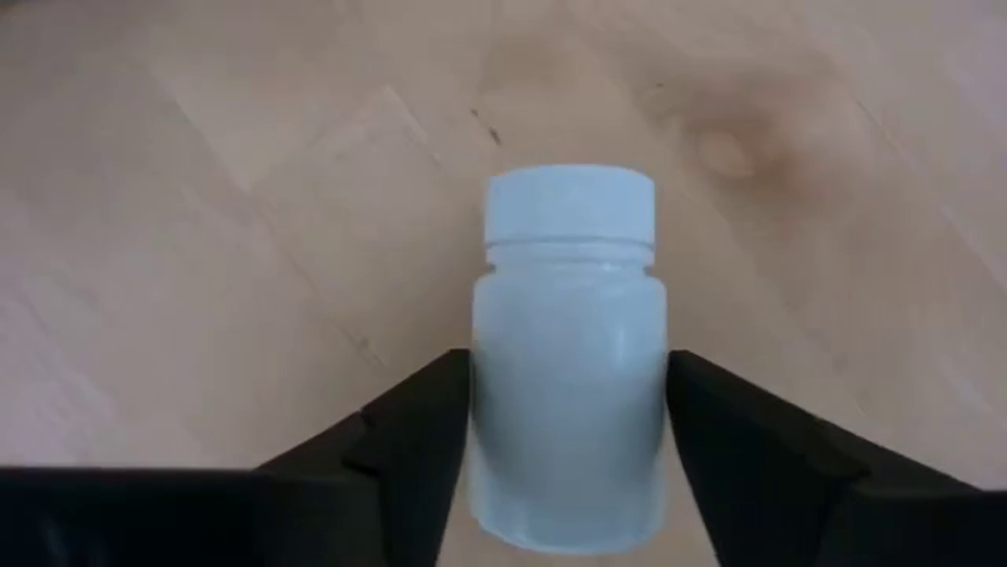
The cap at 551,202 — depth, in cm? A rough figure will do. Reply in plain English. The cap at 551,202 has a depth from the camera of 9 cm.
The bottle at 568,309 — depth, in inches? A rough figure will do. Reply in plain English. In this image, the depth of the bottle at 568,309 is roughly 4 in.
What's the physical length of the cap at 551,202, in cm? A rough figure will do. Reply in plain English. The object referred to as the cap at 551,202 is roughly 3 cm long.
